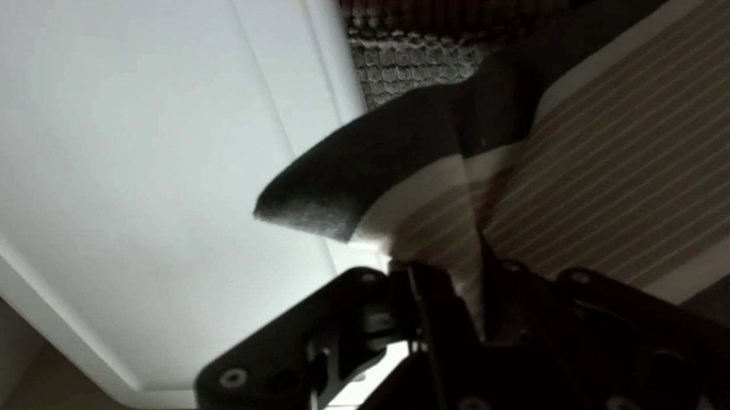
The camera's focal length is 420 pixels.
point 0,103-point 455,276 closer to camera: point 455,276
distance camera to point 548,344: 9 cm
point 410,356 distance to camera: 10 cm
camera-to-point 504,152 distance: 16 cm
